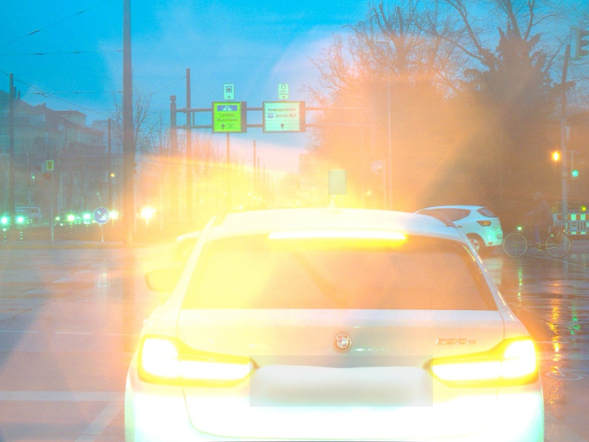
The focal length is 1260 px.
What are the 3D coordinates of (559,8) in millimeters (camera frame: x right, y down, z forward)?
(3485, -2775, 16549)

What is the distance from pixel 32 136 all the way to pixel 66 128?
1.31 metres

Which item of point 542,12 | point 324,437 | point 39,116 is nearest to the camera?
point 324,437

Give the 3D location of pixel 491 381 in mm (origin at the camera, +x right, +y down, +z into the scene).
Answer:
(765, 620, 4904)

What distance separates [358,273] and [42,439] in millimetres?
1367

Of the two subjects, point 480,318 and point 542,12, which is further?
point 542,12

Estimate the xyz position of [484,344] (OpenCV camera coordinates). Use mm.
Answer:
(734, 475, 4870)

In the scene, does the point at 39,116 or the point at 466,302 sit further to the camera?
the point at 39,116

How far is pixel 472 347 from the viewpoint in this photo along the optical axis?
4.89m

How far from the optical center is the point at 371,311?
4887 millimetres

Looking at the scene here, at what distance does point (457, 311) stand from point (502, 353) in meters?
0.24

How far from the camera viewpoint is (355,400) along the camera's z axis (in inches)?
191

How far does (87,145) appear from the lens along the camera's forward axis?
4892 cm

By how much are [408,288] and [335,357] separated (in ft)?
1.28

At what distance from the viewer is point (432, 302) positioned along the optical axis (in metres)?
4.88

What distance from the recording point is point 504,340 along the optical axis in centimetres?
490

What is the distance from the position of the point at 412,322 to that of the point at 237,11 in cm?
6498

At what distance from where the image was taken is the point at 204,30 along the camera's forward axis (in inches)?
2704

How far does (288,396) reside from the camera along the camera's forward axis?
4.84 meters

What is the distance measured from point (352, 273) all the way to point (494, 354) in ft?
2.07

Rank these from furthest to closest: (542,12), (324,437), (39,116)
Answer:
1. (39,116)
2. (542,12)
3. (324,437)

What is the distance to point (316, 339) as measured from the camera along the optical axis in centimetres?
487

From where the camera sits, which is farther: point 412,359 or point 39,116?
point 39,116
